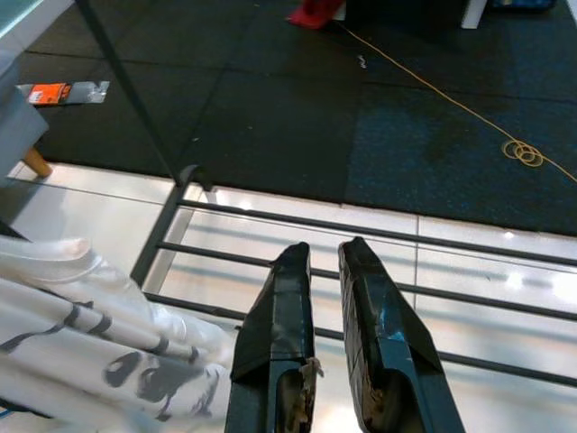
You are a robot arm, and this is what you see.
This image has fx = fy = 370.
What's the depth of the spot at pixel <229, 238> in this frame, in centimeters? Its depth is about 85.3 centimeters.
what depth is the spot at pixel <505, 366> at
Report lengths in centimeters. About 56.2 centimeters from the camera.
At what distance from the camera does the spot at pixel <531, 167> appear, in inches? It's roughly 35.1 inches from the lens.
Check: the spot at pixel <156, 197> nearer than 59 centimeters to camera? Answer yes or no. No.
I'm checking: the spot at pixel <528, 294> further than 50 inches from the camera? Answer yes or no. No.
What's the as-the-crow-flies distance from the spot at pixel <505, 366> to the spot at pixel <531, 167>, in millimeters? I get 547 millimeters.
